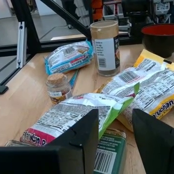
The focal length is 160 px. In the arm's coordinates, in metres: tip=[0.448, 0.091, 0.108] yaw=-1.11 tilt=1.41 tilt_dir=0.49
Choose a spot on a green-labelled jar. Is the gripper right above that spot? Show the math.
Green-labelled jar: at (108, 152)
Where the gripper would land: (121, 169)
Error right in the image ~ -0.011 m
Error up in the image ~ 0.017 m
Image right, in the arm's axes = (cos(yaw), sin(yaw)) = (cos(-1.11), sin(-1.11)) = (0.445, -0.896)
Image up, in the arm's axes = (-sin(yaw), cos(yaw)) = (0.896, 0.445)
Move = error right * image right + error up * image up = -0.011 * (0.445, -0.896) + 0.017 * (0.896, 0.445) = (0.010, 0.017) m
Goal = tip + move = (0.448, 0.091) + (0.010, 0.017) = (0.458, 0.108) m
Length of the move = sqrt(0.010**2 + 0.017**2) = 0.01972 m
Lined up (within 0.02 m)? 0.01972 < 0.02, so yes
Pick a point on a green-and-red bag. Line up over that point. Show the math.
Green-and-red bag: at (75, 116)
Where the gripper would land: (121, 169)
Error right in the image ~ -0.043 m
Error up in the image ~ 0.046 m
Image right, in the arm's axes = (cos(yaw), sin(yaw)) = (cos(-1.11), sin(-1.11)) = (0.445, -0.896)
Image up, in the arm's axes = (-sin(yaw), cos(yaw)) = (0.896, 0.445)
Move = error right * image right + error up * image up = -0.043 * (0.445, -0.896) + 0.046 * (0.896, 0.445) = (0.022, 0.059) m
Goal = tip + move = (0.448, 0.091) + (0.022, 0.059) = (0.470, 0.150) m
Length of the move = sqrt(0.022**2 + 0.059**2) = 0.063 m
Already lined up (within 0.02 m)? 0.063 >= 0.02, so no
